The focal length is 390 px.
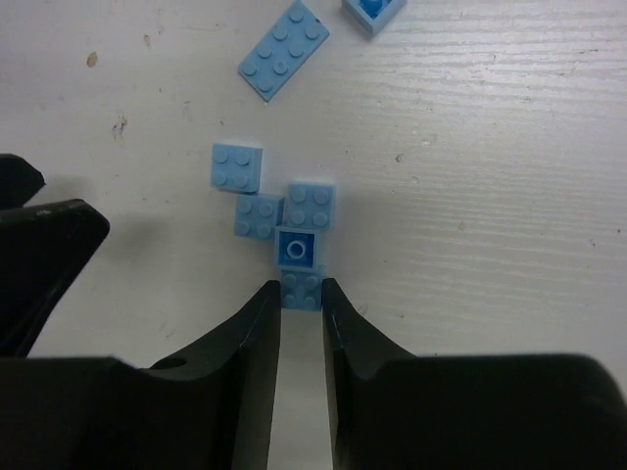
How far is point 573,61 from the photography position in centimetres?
12.4

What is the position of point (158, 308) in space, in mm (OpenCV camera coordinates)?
(-68, 31, 167)

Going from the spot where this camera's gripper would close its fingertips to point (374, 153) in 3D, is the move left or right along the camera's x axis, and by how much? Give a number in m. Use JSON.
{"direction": "right", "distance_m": 0.027}

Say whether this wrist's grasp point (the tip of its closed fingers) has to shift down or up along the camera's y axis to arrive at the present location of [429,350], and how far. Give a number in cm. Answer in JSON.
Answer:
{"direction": "down", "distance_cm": 2.5}

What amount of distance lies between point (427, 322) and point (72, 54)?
17.3cm

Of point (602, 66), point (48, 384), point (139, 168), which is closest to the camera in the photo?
point (48, 384)

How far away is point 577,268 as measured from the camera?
137 millimetres

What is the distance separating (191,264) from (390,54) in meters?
0.110

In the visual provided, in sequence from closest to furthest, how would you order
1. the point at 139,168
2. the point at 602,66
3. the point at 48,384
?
the point at 48,384 < the point at 602,66 < the point at 139,168

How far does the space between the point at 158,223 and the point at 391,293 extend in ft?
0.322

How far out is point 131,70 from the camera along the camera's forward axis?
147mm

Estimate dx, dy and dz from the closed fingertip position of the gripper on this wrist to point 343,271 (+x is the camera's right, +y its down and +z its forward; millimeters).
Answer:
(16, -6, 1)

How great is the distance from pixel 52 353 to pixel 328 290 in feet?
0.474

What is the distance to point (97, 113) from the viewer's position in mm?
153

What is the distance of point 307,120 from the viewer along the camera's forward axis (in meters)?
0.141

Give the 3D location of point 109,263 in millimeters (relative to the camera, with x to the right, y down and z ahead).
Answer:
(-89, 11, 166)

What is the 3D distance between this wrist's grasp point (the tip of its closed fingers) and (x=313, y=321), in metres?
0.017

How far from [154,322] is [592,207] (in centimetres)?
17.7

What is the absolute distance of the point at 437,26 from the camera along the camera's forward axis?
0.420ft

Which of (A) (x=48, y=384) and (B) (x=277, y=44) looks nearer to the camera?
(A) (x=48, y=384)

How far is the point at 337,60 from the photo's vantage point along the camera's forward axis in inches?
5.32

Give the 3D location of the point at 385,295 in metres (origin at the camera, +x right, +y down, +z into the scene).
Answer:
(0.027, 0.022, 0.150)

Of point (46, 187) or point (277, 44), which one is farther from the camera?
point (46, 187)

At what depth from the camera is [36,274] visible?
98 mm

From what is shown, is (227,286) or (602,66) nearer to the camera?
(602,66)

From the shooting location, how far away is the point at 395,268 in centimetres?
14.7

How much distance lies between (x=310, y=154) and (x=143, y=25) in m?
0.079
